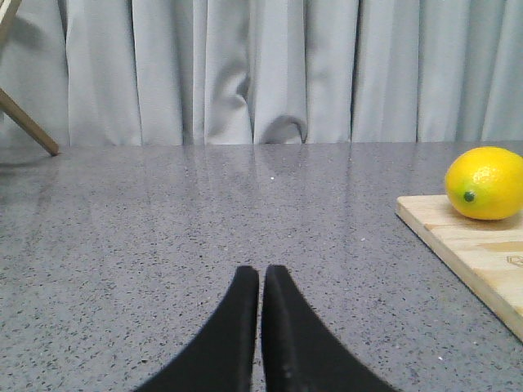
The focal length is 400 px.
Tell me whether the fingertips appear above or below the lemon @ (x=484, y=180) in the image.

Below.

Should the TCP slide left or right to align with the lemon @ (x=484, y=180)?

Right.

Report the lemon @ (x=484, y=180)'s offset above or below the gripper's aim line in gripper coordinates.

Down by 0.044 m.

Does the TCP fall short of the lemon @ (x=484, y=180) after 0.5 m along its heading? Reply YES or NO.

NO.

